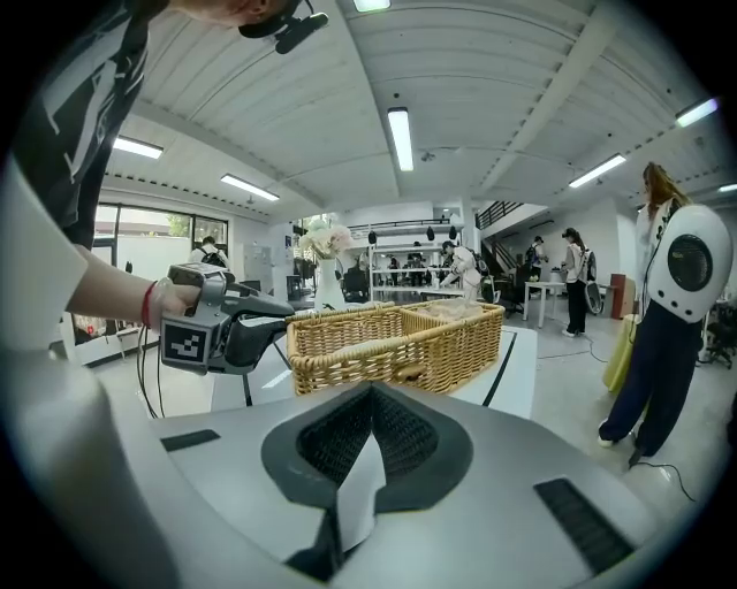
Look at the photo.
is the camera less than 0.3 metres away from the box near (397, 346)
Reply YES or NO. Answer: YES.
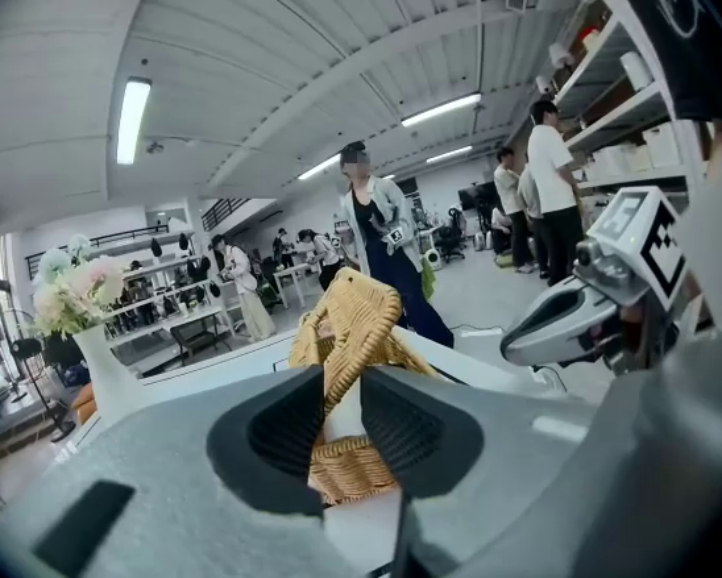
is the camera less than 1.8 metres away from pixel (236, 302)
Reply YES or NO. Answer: NO.
